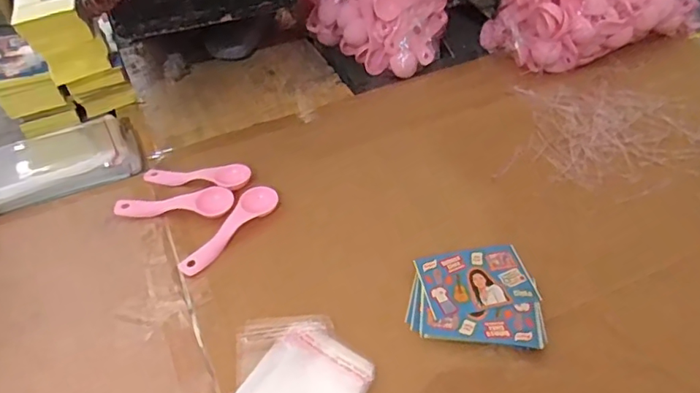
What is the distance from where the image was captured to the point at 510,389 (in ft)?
1.255

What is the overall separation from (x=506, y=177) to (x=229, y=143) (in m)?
0.304

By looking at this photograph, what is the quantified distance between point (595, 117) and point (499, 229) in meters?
0.215

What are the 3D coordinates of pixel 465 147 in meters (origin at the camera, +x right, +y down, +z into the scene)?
(0.121, -0.051, 0.552)

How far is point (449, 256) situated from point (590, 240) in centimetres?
13.6

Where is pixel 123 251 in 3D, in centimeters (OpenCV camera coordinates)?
(-20.5, 5.0, 47.3)

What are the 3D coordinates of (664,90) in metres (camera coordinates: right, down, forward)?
(0.378, -0.128, 0.629)

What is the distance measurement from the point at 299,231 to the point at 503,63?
15.22 inches

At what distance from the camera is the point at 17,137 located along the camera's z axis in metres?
0.618

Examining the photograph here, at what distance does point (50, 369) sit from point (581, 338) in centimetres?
41.0

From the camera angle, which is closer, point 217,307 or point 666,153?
point 217,307

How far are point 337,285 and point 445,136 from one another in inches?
8.35

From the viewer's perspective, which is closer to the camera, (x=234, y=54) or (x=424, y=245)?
(x=424, y=245)

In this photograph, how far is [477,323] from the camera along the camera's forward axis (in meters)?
0.410

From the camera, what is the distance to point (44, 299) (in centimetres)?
43.1

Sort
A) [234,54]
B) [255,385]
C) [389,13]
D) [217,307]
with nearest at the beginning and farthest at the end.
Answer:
1. [255,385]
2. [217,307]
3. [389,13]
4. [234,54]

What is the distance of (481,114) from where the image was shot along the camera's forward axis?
589 millimetres

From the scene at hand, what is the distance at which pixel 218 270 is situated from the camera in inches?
18.06

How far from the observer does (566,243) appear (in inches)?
18.78

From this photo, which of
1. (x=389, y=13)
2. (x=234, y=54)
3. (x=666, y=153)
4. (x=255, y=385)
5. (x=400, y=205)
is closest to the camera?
(x=255, y=385)

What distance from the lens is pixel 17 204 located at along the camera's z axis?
527mm

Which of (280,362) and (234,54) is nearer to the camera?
(280,362)

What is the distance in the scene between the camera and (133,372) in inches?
15.50
